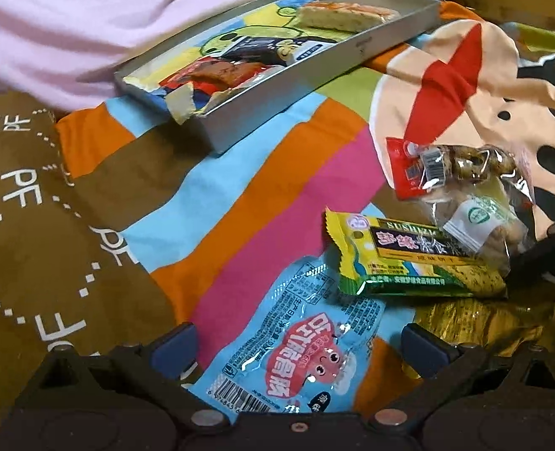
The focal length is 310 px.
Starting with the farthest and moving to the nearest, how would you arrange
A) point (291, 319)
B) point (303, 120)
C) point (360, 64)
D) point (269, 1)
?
point (269, 1)
point (360, 64)
point (303, 120)
point (291, 319)

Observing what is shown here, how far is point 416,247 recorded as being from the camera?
15.1 cm

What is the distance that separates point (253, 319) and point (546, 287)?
16.9 cm

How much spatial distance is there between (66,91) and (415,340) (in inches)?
16.18

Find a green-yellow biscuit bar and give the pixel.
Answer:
[405,257]

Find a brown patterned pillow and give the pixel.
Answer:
(24, 198)

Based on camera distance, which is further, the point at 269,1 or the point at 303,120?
the point at 269,1

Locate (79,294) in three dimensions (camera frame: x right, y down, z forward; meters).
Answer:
(-0.101, 0.032, 0.133)

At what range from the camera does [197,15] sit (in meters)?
0.36

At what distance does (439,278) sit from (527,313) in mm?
60

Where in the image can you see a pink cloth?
(87, 18)

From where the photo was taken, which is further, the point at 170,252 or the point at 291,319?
the point at 170,252

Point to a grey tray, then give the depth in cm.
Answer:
(351, 53), 24.4 cm

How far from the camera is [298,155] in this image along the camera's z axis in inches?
8.35

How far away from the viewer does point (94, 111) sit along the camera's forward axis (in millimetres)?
290

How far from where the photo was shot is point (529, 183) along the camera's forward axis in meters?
0.18

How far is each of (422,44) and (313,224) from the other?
0.30 metres

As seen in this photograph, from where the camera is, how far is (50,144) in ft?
0.66

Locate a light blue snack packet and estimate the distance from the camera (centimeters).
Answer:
(300,357), 12.6 centimeters

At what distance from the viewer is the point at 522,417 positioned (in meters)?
0.04

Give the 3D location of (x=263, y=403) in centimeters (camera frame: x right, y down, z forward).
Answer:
(-0.7, 7.2, 11.4)

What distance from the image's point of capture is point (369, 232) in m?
0.16
